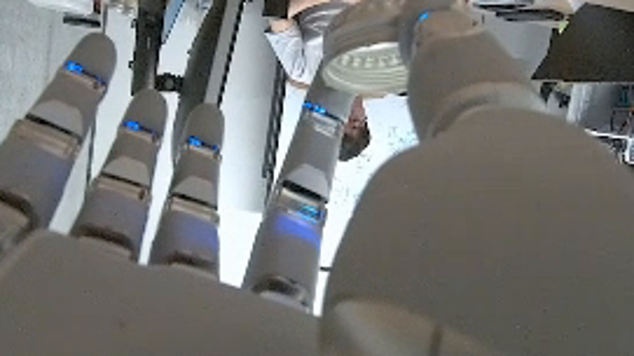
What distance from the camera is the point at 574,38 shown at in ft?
3.390

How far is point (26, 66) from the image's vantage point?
4.216 ft

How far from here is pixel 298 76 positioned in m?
1.945

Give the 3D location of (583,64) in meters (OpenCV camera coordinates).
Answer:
(0.483, -0.194, 0.968)

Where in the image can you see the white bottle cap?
(366, 62)

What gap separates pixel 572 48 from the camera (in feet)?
3.375

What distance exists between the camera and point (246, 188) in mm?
2342

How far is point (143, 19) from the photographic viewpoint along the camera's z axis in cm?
85.2

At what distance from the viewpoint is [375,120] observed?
229.5 centimetres

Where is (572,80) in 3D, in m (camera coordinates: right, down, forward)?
(0.463, -0.167, 0.971)

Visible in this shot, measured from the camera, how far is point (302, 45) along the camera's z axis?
1806 millimetres
